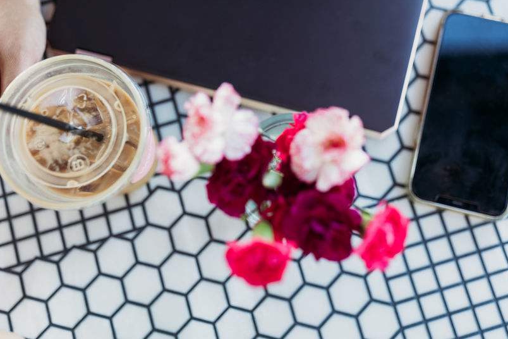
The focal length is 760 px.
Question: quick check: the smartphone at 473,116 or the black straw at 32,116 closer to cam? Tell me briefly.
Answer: The black straw.

